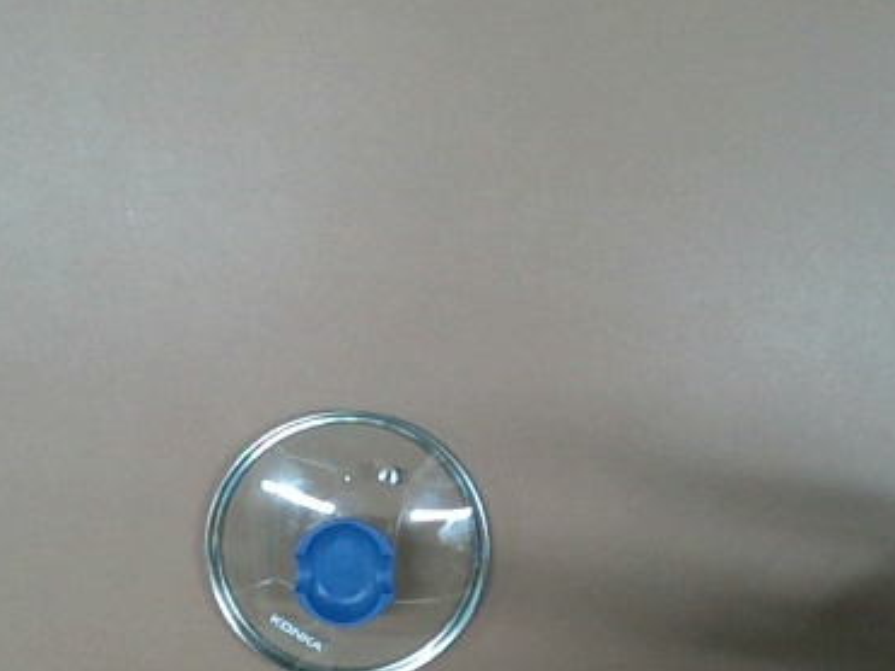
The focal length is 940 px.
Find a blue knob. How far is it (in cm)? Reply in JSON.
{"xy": [341, 558], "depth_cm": 51.4}
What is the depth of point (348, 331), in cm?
55.8
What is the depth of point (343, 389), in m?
0.563
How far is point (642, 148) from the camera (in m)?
0.544
